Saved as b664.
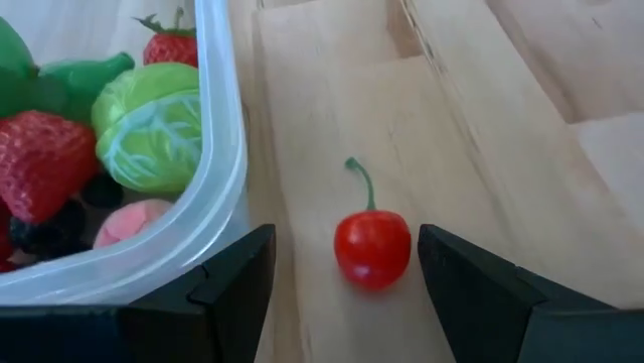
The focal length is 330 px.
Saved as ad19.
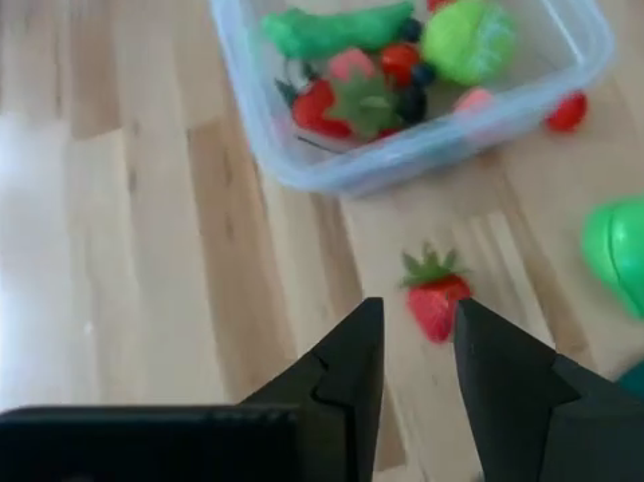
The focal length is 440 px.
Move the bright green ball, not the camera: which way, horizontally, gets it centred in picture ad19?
left

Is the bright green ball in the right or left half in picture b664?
left

